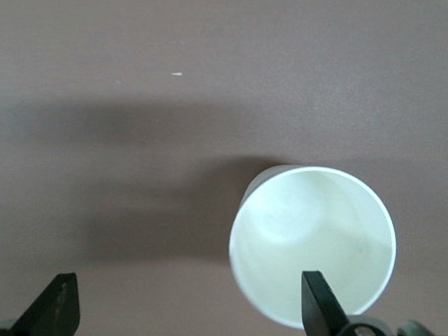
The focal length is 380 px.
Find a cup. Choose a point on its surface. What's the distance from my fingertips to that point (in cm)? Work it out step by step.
Where the fingertips would meet: pixel (189, 277), depth ≈ 16.4 cm
Cup: pixel (304, 216), depth ≈ 24.8 cm
Forward = object depth - fingertip depth = 24.8 - 16.4 = 8.4 cm
Right of the fingertips ≈ 7.0 cm
Down from the fingertips ≈ -0.9 cm
Total distance = √(forward² + right² + down²) = √(8.4² + 7.0² + (-0.9)²) = 11.0 cm
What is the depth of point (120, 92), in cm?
25.1
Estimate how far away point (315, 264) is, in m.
0.224
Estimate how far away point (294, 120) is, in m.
0.249
